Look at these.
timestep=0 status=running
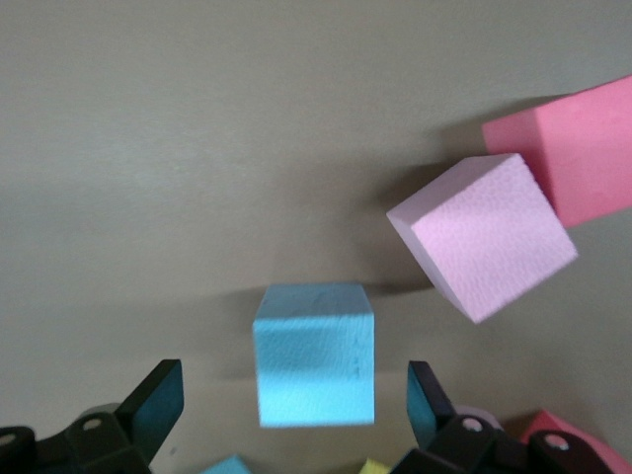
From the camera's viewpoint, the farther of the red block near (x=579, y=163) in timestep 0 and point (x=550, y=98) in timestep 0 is point (x=550, y=98) in timestep 0.
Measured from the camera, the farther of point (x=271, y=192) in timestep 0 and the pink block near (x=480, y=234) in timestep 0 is point (x=271, y=192) in timestep 0.
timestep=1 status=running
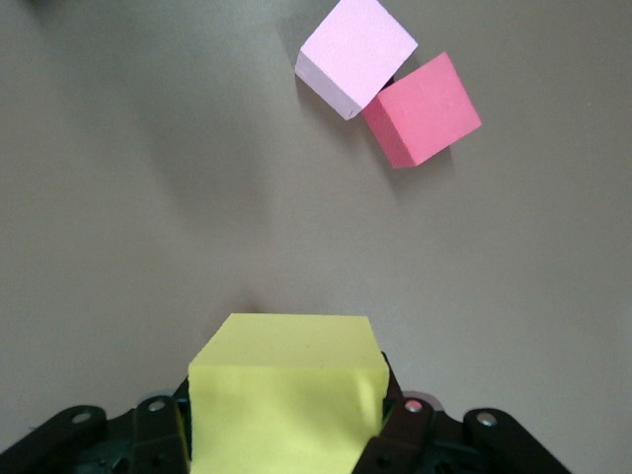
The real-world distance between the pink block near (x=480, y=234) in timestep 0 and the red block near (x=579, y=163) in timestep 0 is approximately 2.2 inches.
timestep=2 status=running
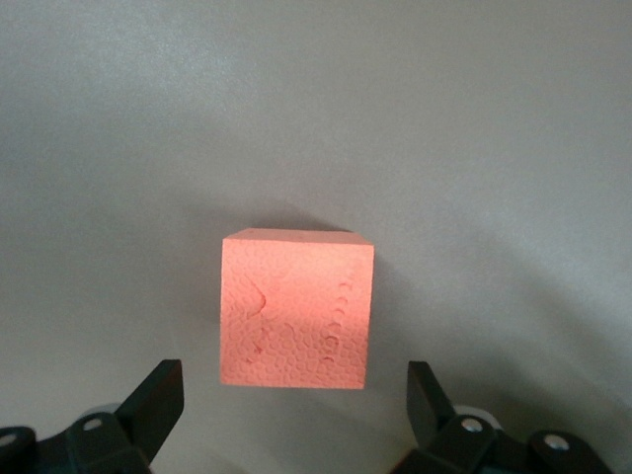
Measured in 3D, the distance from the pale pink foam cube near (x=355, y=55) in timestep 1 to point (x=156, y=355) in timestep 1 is 11.9 inches.
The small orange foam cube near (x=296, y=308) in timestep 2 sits 5.9 inches from the camera.
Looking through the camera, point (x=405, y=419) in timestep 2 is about 8.7 inches away.
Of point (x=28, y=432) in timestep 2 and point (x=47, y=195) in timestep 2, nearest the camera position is point (x=28, y=432) in timestep 2.
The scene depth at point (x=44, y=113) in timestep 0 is 8.8 inches.
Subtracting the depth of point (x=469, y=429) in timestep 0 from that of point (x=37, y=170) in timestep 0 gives 5.0 inches.
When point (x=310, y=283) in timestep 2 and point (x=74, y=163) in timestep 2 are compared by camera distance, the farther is point (x=74, y=163) in timestep 2.
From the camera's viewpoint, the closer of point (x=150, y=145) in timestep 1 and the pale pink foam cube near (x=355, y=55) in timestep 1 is the pale pink foam cube near (x=355, y=55) in timestep 1.
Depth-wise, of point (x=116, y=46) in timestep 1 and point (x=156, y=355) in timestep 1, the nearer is point (x=116, y=46) in timestep 1.
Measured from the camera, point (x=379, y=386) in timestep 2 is 8.6 inches away.
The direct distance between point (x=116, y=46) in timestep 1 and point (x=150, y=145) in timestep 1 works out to 3.1 inches.
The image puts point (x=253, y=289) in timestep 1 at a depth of 13.6 inches.
